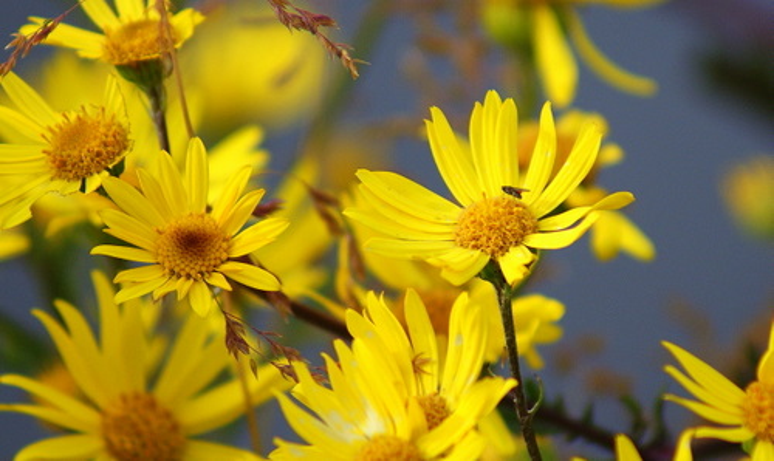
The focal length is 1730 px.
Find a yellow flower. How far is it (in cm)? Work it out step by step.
Position in the image: (485, 197)
Opposite edges: (349, 215), (630, 194)
Apparent size = √((630 - 349)² + (215 - 194)²) = 282 px
Real size ≈ 2.7 cm
Distance from the camera = focal length · real size / apparent size = 1730 · 2.7 / 282 = 16.6 cm
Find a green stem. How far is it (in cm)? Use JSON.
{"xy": [160, 113], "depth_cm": 17.4}
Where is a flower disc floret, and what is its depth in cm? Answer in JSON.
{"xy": [85, 144], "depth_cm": 16.5}
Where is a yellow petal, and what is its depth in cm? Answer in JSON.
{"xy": [541, 158], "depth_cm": 16.5}
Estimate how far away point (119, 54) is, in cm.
17.6
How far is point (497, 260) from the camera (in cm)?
15.6
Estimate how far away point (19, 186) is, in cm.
16.9
